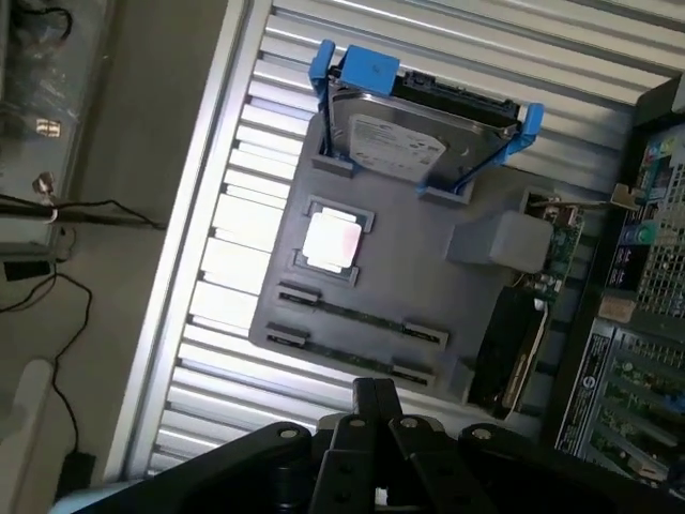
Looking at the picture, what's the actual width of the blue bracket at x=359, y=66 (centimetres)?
around 2.6 centimetres
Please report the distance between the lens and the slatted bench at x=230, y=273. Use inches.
around 14.5 inches
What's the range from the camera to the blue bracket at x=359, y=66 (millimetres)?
around 206 millimetres
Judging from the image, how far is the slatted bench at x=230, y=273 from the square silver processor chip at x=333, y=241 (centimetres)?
around 9.6 centimetres
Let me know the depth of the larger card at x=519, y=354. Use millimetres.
around 289 millimetres
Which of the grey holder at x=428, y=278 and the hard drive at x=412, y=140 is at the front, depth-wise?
the hard drive
